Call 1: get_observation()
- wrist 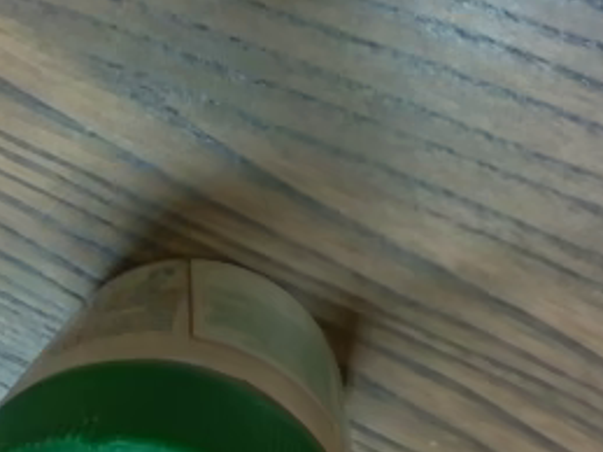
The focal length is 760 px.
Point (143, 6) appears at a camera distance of 159 millimeters.
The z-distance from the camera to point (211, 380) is 108 millimeters.
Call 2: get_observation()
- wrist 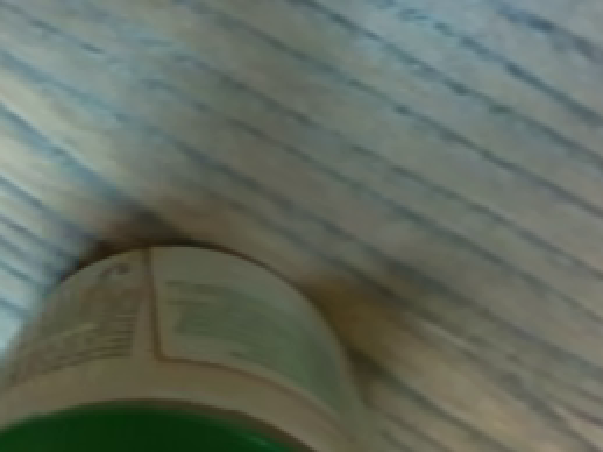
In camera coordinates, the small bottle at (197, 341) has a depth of 97 millimeters.
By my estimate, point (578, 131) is 139 millimeters from the camera.
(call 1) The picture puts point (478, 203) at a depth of 169 millimeters.
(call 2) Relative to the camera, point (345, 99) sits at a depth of 134 millimeters.
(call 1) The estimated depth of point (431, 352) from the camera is 177 millimeters.
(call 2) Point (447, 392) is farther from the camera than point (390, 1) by 21 millimeters.
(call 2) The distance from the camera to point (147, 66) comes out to 130 millimeters.
